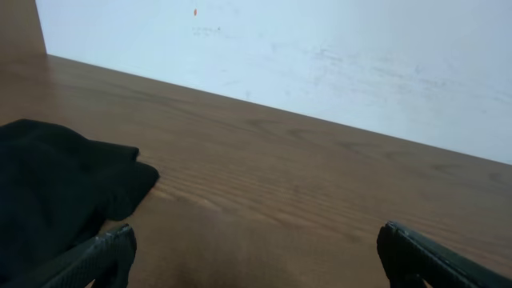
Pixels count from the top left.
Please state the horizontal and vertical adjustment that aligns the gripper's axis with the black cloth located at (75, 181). left by 18.1cm and down by 7.3cm
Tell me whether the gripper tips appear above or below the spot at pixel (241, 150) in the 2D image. below
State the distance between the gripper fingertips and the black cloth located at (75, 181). approximately 24.2cm
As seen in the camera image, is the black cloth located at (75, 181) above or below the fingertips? above
